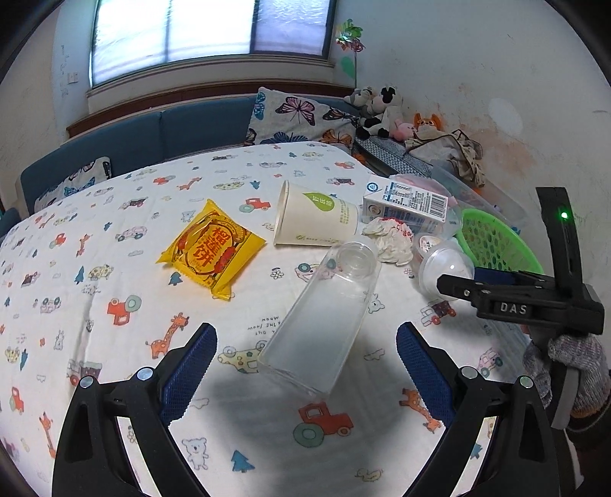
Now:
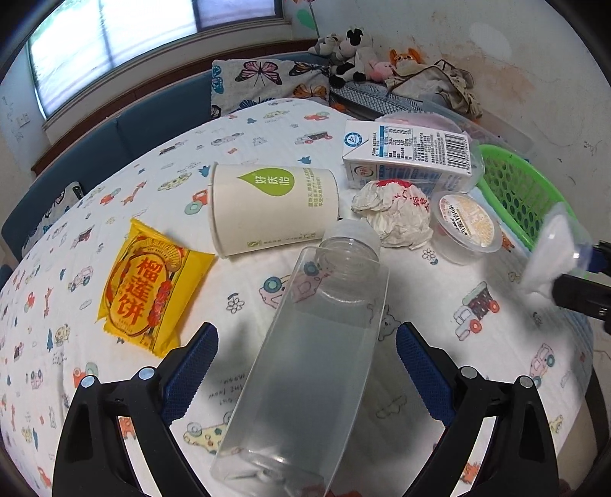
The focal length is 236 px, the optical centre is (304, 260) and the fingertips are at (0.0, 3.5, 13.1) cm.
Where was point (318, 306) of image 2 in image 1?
[332, 286]
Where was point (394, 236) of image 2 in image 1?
[387, 253]
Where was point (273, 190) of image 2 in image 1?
[322, 207]
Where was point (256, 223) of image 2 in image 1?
[306, 224]
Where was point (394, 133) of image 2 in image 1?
[399, 188]
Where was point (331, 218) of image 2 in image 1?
[350, 234]
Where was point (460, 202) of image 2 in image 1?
[435, 241]
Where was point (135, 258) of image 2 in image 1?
[212, 224]
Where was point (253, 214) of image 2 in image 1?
[306, 218]
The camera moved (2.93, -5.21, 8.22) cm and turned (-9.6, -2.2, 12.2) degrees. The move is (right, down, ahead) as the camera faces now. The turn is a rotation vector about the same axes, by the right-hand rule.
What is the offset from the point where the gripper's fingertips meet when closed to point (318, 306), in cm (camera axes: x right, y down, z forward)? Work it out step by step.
Match in image 1: (332, 286)
Lens distortion: small
Without the rotation = (332, 286) rotated by (9.6, 2.2, -12.2) degrees = (342, 239)
Parallax in y = 239 - 306 = -67 px
Pixels from centre = 239 - 260 = -21 px
Depth = (focal length * move down - pixels from centre * move ahead) / parallax = (236 * (-5.21) - (-21) * 8.22) / (-67) = (-1229.56 - (-172.62)) / (-67) = -1056.94 / (-67) = 15.8 cm
Right of the camera = (x - centre x) * depth / focal length = (318 - 304) * 15.8 / 236 = 0.9 cm
Down from the camera = (y - centre y) * depth / focal length = (306 - 260) * 15.8 / 236 = 3.1 cm
From the fingertips = (right, down, depth) - fingertips = (0.9, 3.1, 15.8) - (0.0, 3.5, 13.1) = (0.9, -0.4, 2.7) cm
Between the fingers? no
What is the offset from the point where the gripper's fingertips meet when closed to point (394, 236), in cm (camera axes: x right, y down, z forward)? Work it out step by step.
Match in image 1: (387, 253)
Lens distortion: small
Without the rotation = (387, 253) rotated by (9.6, 2.2, -12.2) degrees = (392, 193)
Parallax in y = 193 - 236 = -43 px
Pixels from centre = 193 - 260 = -67 px
Depth = (focal length * move down - pixels from centre * move ahead) / parallax = (236 * (-5.21) - (-67) * 8.22) / (-43) = (-1229.56 - (-550.74)) / (-43) = -678.82 / (-43) = 15.8 cm
Right of the camera ~ 6.4 cm
Down from the camera ~ -1.7 cm
From the fingertips = (right, down, depth) - fingertips = (6.4, -1.7, 15.8) - (0.0, 3.5, 13.1) = (6.4, -5.2, 2.7) cm
Between the fingers? no
